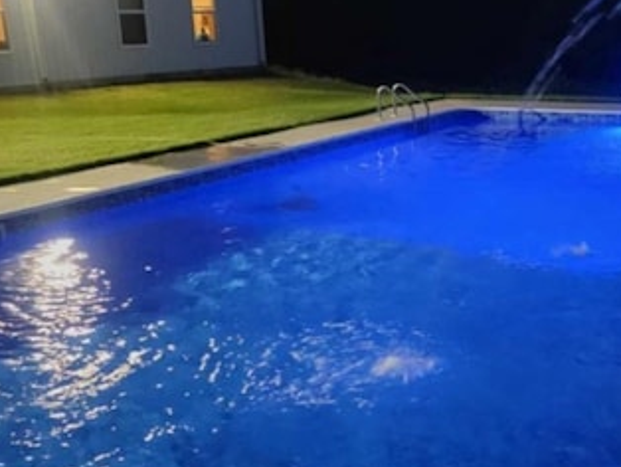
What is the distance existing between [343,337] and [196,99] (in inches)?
425

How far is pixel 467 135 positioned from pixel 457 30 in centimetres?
829

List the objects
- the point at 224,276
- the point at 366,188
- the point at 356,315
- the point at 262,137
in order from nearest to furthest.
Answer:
the point at 356,315 < the point at 224,276 < the point at 366,188 < the point at 262,137

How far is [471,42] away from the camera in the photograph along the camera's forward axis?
65.8 ft

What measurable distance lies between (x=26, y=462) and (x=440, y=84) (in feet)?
57.6

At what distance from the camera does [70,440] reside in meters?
4.06

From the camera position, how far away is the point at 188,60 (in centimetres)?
1899

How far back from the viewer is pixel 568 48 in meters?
18.3

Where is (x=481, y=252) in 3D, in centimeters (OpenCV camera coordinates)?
(144, 16, 683)

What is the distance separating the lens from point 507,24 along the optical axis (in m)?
19.4

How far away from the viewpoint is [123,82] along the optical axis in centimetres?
1751

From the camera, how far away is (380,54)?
21497mm

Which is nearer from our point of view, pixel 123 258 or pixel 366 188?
pixel 123 258

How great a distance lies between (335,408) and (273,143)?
662cm

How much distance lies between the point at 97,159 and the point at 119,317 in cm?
379

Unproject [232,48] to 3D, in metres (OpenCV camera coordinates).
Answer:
(-1.77, -4.34, 20.11)

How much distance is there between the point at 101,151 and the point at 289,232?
299cm

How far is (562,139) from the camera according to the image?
12.0 meters

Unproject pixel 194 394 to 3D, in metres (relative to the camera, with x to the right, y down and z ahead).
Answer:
(-0.60, 0.86, 4.46)

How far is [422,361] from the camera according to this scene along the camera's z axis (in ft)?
15.4

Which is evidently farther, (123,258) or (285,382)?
(123,258)

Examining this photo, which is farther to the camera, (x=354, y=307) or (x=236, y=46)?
(x=236, y=46)

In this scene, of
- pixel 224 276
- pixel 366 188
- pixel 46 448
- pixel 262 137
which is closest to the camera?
pixel 46 448
